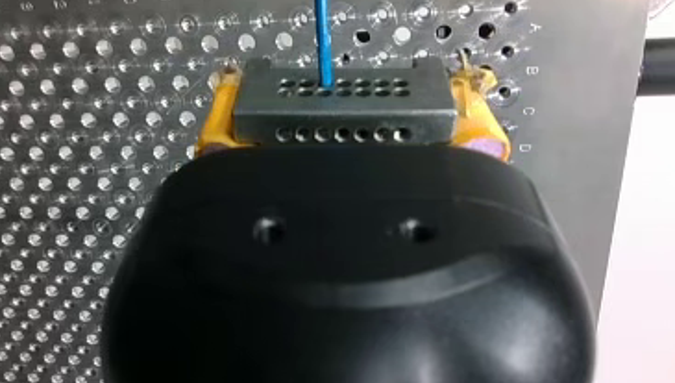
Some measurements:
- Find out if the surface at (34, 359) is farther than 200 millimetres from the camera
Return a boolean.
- True
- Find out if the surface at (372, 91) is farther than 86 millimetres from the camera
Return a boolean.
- True
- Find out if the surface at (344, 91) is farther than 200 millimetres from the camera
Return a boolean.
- False
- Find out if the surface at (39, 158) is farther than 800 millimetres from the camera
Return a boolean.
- False
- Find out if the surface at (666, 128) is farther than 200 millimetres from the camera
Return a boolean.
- True
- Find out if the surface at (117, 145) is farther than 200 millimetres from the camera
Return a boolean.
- True
